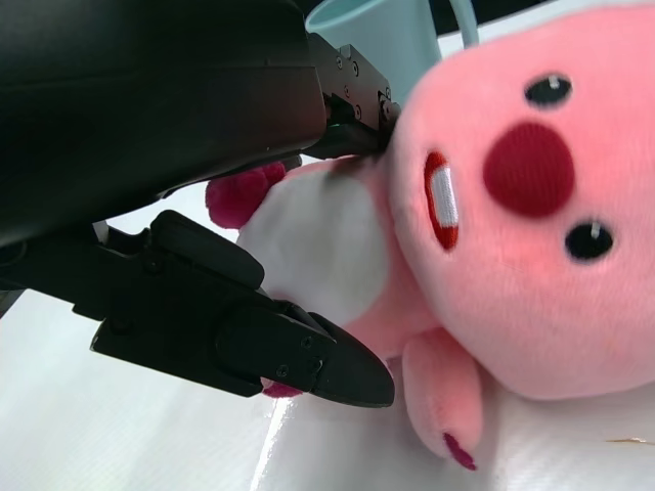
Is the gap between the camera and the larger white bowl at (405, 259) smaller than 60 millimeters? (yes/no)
not in the image
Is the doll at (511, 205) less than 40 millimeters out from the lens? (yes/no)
no
